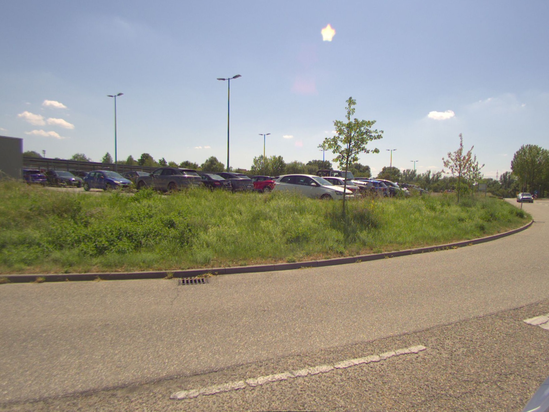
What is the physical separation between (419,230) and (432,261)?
2764 millimetres

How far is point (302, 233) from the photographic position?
28.4ft

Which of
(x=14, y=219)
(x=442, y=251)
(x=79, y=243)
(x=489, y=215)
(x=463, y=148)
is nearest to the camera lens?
(x=79, y=243)

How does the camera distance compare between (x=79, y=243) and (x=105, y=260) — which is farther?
(x=79, y=243)

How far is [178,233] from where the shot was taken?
310 inches

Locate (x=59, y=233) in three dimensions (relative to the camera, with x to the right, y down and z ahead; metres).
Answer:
(-4.46, 0.56, 7.32)

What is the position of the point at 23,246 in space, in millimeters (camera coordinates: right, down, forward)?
(-4786, 742, 6742)

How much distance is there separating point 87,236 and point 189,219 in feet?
7.19

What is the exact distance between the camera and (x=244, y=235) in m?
8.36

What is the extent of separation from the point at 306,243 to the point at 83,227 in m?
4.93

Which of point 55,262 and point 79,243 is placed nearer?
point 55,262

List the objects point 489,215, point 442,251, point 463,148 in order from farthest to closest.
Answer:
point 463,148, point 489,215, point 442,251

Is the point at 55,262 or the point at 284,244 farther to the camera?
the point at 284,244

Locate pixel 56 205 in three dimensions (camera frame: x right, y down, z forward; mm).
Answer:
(-5145, -23, 8295)

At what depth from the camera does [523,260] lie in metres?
7.73

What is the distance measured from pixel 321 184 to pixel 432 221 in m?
4.83

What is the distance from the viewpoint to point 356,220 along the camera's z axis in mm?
10360

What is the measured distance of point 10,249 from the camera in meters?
6.83

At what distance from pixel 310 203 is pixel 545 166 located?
76.9 meters

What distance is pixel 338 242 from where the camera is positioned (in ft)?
27.6

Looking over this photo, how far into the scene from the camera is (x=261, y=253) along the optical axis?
7.52 metres

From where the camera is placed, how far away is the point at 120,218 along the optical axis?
27.7ft

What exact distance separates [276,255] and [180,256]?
2002 mm
